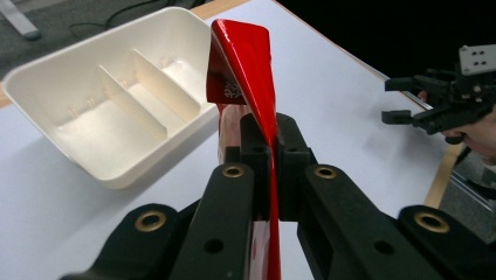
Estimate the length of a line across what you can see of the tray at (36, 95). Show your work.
Actual size ≈ 16.8 cm
Opposite edges: (97, 35), (151, 167)
Size in the image = √((151 − 97)² + (167 − 35)²) = 143 px
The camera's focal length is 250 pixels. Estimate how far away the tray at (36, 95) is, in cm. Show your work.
Depth = focal length × actual size ÷ size in the image = 250 × 16.8 ÷ 143 = 29.4 cm
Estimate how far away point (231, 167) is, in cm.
8.1
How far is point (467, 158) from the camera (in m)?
1.644
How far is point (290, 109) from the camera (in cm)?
43.0
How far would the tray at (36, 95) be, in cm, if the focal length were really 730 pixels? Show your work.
Depth = focal length × actual size ÷ size in the image = 730 × 16.8 ÷ 143 = 85.8 cm
